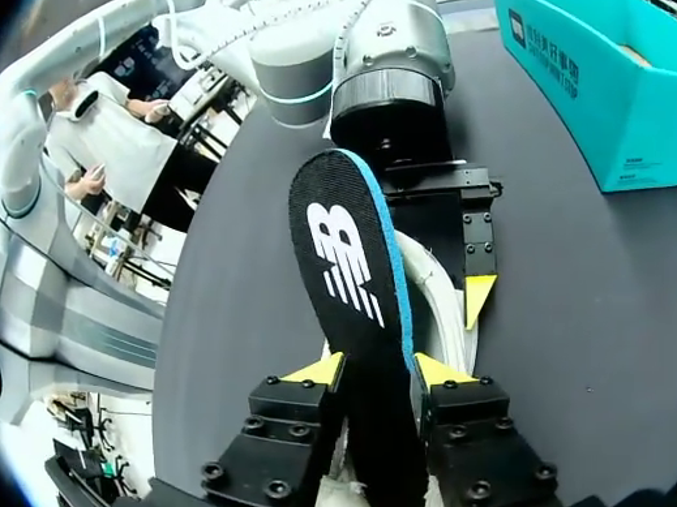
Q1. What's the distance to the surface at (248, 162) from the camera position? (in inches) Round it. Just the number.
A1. 20

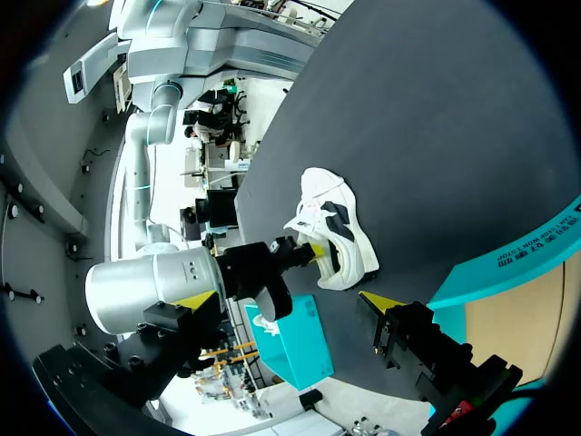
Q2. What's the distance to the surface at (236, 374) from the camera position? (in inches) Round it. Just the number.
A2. 87

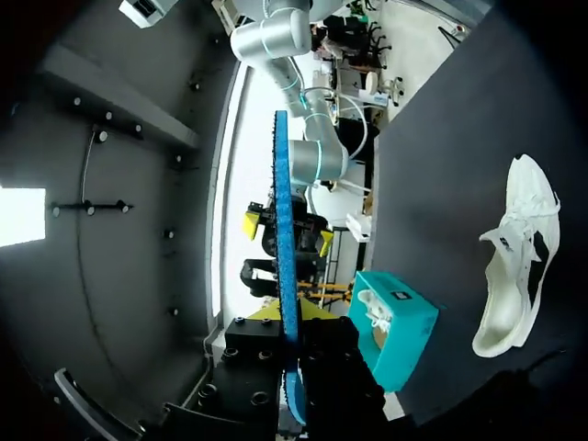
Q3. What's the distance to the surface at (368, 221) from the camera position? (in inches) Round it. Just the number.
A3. 102

